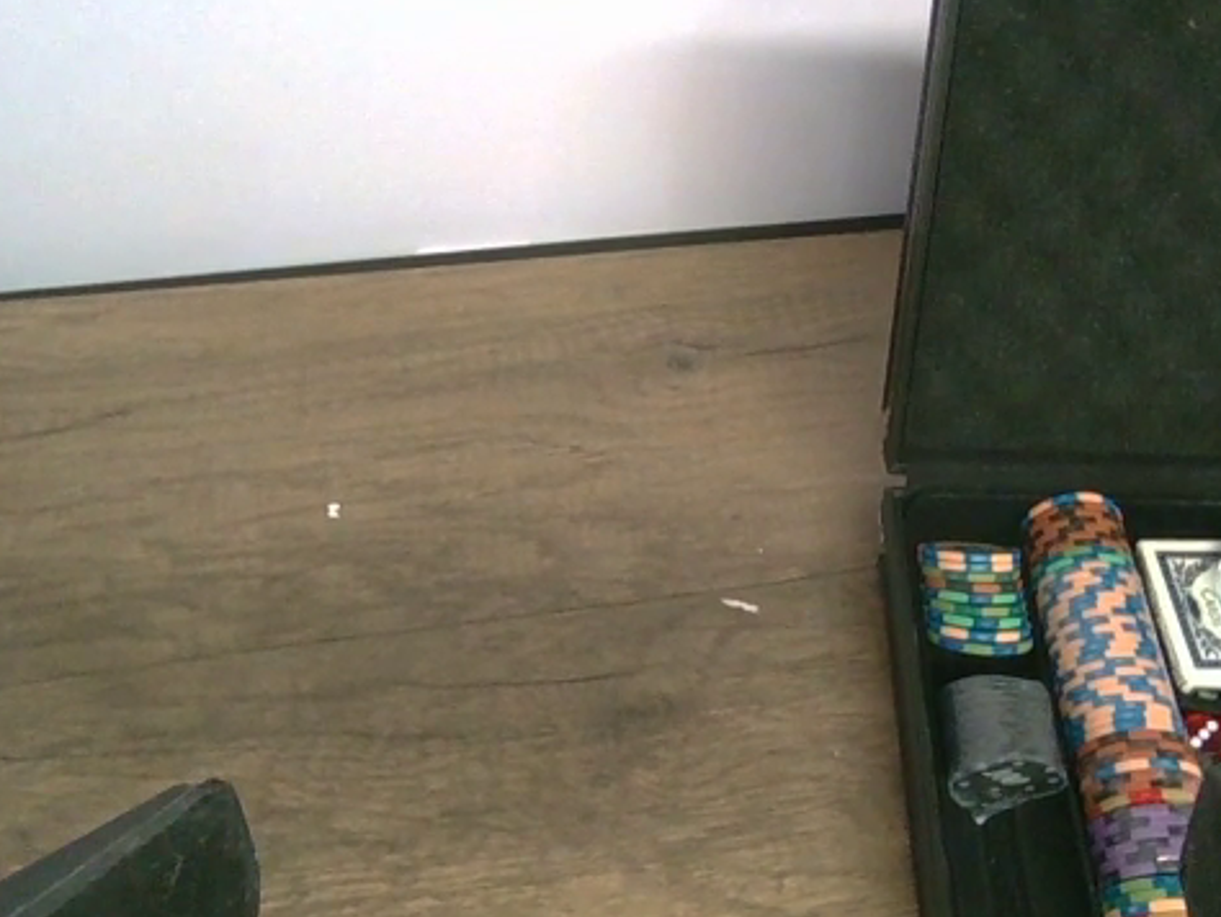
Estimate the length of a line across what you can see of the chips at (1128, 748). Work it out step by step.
Actual span: about 3.8 cm
Edges: (1070, 762), (1185, 735)
Span in the image = sqrt((1185 - 1070)^2 + (762 - 735)^2) = 118 px
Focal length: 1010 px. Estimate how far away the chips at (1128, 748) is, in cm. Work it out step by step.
Depth = focal length * actual span / span in the image = 1010 * 3.8 / 118 = 32.5 cm
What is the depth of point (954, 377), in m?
0.398
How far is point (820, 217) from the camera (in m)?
0.600
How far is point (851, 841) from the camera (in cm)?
35.2
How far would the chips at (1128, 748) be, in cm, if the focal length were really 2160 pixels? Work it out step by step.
Depth = focal length * actual span / span in the image = 2160 * 3.8 / 118 = 69.6 cm
